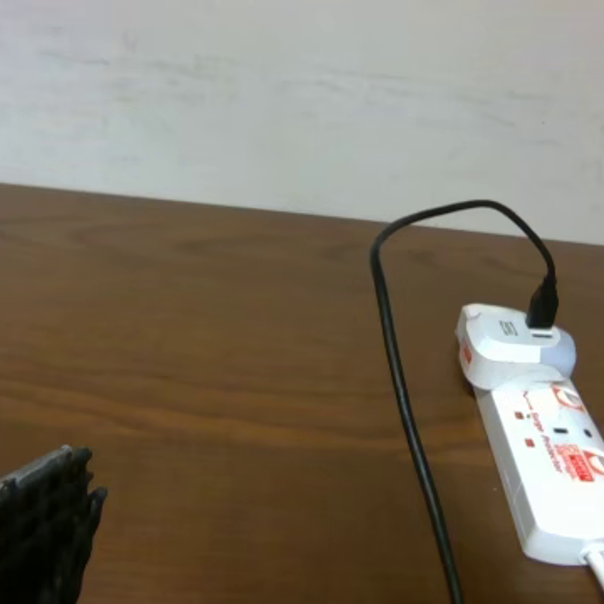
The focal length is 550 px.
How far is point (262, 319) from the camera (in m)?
0.429
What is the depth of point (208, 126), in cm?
57.3
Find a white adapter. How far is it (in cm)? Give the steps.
Position in the image: (557, 463)
Endpoints: (503, 309), (588, 562)
Span in pixels = √((588 − 503)² + (562 − 309)²) = 267 px
Real span ≈ 15.8 cm
Distance from the camera = focal length × real span ÷ span in pixels = 550 × 15.8 ÷ 267 = 32.5 cm
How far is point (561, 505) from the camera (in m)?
0.278
